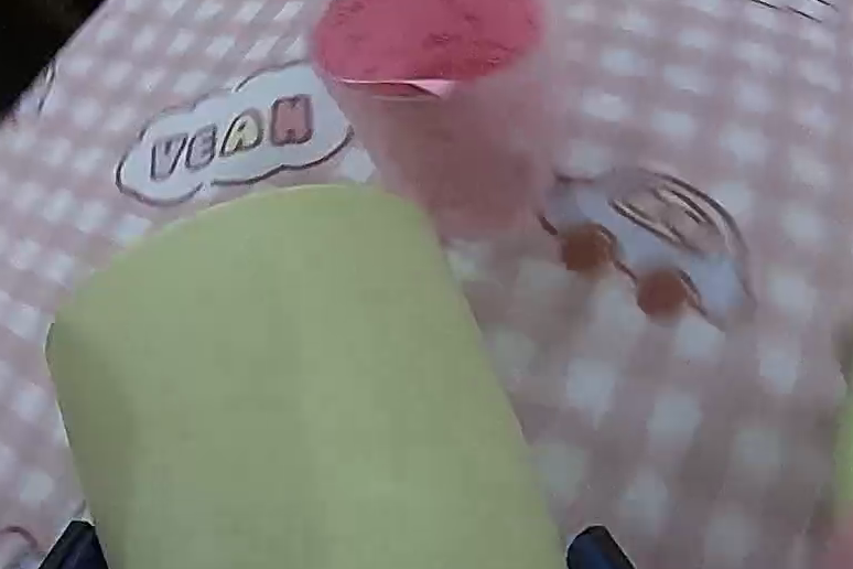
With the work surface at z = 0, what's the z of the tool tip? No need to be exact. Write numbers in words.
Four centimetres.
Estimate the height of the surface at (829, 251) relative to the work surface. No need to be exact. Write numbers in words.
Zero centimetres.
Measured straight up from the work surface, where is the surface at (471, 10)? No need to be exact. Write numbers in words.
Six centimetres.
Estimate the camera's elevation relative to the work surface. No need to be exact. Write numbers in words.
Seventeen centimetres.
